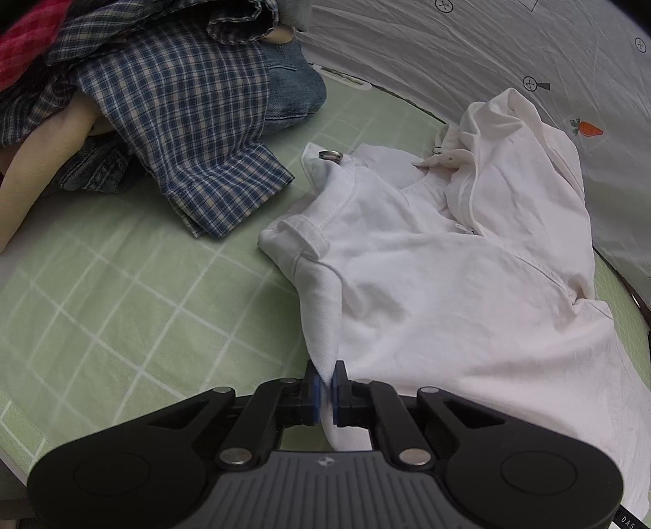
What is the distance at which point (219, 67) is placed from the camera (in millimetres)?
163

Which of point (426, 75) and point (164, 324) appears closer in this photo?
point (164, 324)

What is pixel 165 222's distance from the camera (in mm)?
195

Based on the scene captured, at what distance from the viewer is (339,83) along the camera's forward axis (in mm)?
369

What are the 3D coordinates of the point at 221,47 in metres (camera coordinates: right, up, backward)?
(-0.077, 0.185, -0.159)

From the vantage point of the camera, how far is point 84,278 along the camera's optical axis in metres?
0.159

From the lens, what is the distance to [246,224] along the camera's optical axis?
21.6 centimetres

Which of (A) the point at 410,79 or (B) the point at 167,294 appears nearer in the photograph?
(B) the point at 167,294

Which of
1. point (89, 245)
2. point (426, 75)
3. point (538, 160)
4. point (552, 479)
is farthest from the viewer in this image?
point (426, 75)

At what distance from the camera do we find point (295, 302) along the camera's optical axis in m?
0.203

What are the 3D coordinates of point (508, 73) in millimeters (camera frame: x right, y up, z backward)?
(301, 367, -326)

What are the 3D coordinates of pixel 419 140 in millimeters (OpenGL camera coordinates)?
(127, 211, -357)

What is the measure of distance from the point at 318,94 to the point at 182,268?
0.237 m

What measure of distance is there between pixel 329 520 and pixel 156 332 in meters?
0.161

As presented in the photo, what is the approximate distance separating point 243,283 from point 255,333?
0.114 ft

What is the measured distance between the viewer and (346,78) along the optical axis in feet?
1.280

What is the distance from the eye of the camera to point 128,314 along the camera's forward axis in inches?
6.38

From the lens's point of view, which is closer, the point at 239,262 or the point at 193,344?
the point at 193,344

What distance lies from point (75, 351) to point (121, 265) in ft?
0.217

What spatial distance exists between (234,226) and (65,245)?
13.5 cm

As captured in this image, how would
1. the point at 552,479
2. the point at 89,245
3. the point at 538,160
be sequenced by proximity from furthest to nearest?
the point at 538,160 > the point at 89,245 > the point at 552,479

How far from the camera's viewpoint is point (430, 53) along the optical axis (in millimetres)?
346

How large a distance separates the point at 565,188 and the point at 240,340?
38.0 cm
